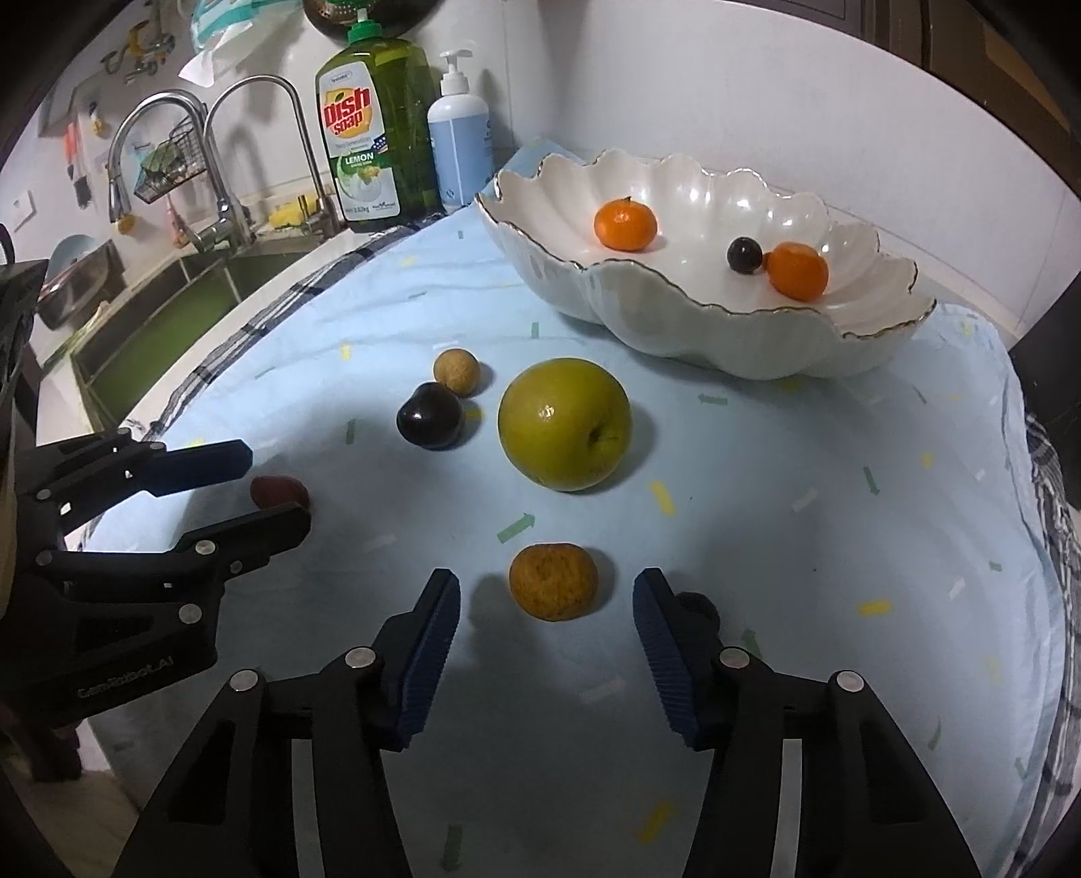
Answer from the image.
With one ping from a sonar on the camera, would it pick up the echo off the small tan fruit at (457,371) after the one off the small dull orange fruit at (552,581)? -> yes
A gripper starting at the camera moves straight at a fixed speed. Which of the small tan fruit at (457,371) or the small dull orange fruit at (552,581) takes more time to reach? -> the small tan fruit
